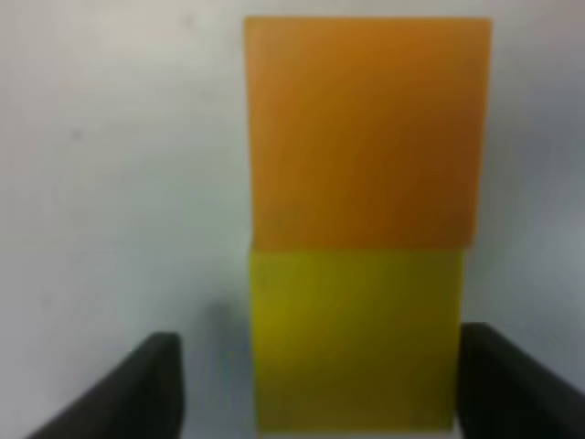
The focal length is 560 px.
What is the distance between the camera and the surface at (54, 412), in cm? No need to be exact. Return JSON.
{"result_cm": 9}
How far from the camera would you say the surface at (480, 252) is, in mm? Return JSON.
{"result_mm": 149}
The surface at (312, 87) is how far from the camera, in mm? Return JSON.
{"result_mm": 100}
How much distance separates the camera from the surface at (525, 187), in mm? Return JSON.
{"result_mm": 143}
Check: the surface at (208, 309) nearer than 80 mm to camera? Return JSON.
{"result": false}
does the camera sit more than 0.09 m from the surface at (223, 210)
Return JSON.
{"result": true}
